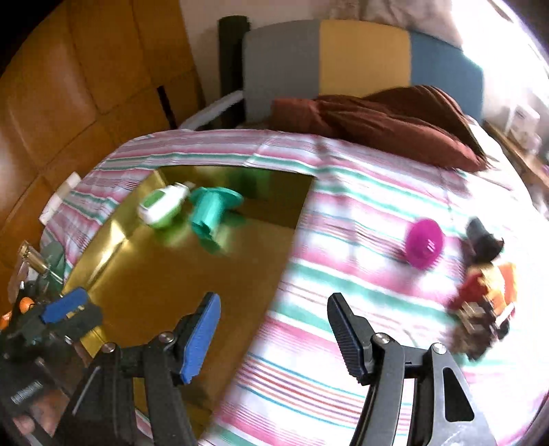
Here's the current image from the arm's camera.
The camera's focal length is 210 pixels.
Input: Estimate how far the striped bedspread at (360, 213) lies from the brown pillow at (377, 120) in the physical scene. Answer in cm. Answer in JSON.
Output: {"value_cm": 22.5}
Input: How far does the camera sit from the brown pillow at (377, 120) in cm? Answer in JSON.
Output: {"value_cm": 32.0}
Input: Not the pixel distance, the real one: how far is the surface at (126, 301) from the surface at (294, 355) in cm? Answer in JSON.
Output: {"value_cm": 21.6}
